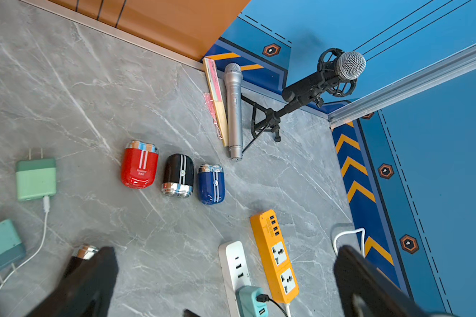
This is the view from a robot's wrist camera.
Measured left/right from the fingertips, the white power strip at pixel (236, 269) sits 1.5 centimetres to the right.
Relative to where the jaws point in the wrist view, the teal plug-in charger at pixel (251, 304) is 32.4 centimetres down.
The left-right offset of the orange power strip at pixel (275, 257) with respect to the end effector is 9.5 centimetres to the right.
The separation between the fingertips and the red shaver at pixel (139, 164) measures 32.2 centimetres.
Measured in the wrist cam image, the white power strip at pixel (236, 269)'s vertical distance from the end effector's aim line is 32.4 centimetres down.
Laterally, the teal plug-in charger at pixel (251, 304) lies away from the gripper tips by 3.7 centimetres to the right.
The approach-axis offset between the TCP and the white power strip at pixel (236, 269) is 21.1 centimetres.
